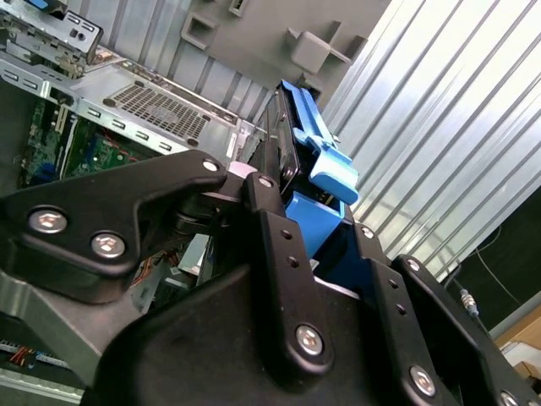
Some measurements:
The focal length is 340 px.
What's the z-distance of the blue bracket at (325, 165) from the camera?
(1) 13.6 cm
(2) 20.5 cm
1
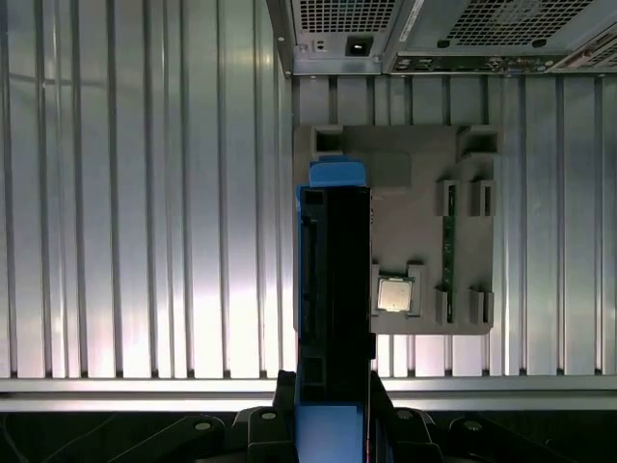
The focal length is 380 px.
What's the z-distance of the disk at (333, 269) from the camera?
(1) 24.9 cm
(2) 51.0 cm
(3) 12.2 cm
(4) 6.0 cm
3
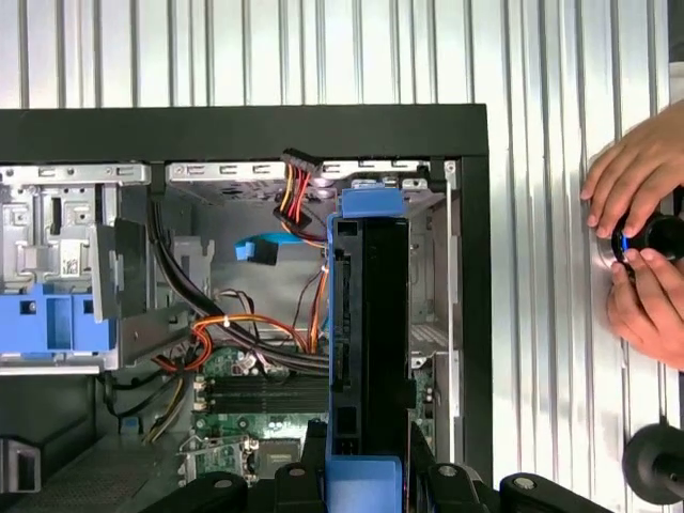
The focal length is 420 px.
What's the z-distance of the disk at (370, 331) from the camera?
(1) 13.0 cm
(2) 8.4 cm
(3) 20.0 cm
1
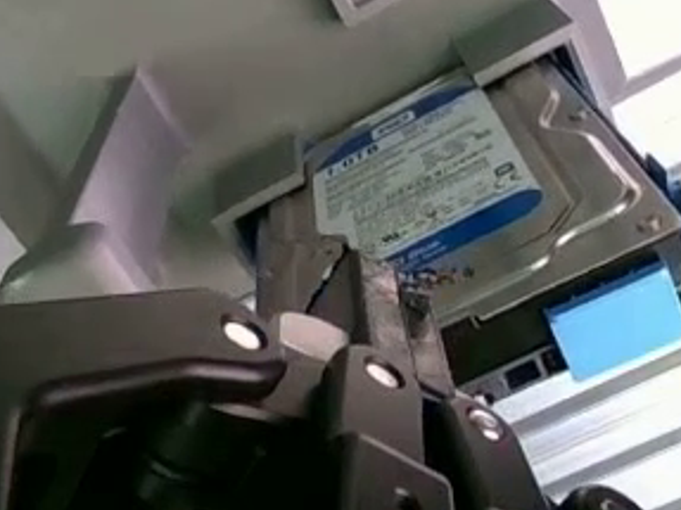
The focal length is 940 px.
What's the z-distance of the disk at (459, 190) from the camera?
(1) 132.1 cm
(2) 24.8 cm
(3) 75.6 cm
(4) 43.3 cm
2
